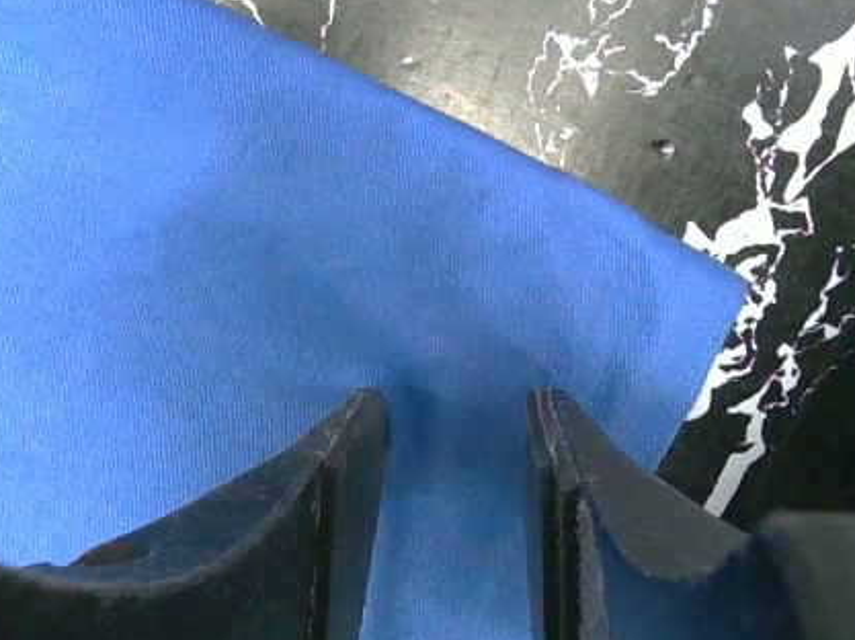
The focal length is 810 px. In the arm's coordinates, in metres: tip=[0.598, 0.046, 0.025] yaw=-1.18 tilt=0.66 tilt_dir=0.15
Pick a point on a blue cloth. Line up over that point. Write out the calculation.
Blue cloth: pixel (140, 230)
Spot straight below the gripper: (451, 402)
Offset right in the picture ~ -0.051 m
Offset up in the picture ~ 0.033 m
Picture right, in the arm's axes = (cos(yaw), sin(yaw)) = (cos(-1.18), sin(-1.18)) = (0.381, -0.925)
Picture up, in the arm's axes = (-sin(yaw), cos(yaw)) = (0.925, 0.381)
Move = offset right * picture right + offset up * picture up = -0.051 * (0.381, -0.925) + 0.033 * (0.925, 0.381) = (0.011, 0.060) m
Target = tip + move = (0.598, 0.046) + (0.011, 0.060) = (0.609, 0.106) m
Distance to move = sqrt(0.011**2 + 0.060**2) = 0.061 m
Lined up before the move (within 0.02 m)? 0.061 >= 0.02, so no
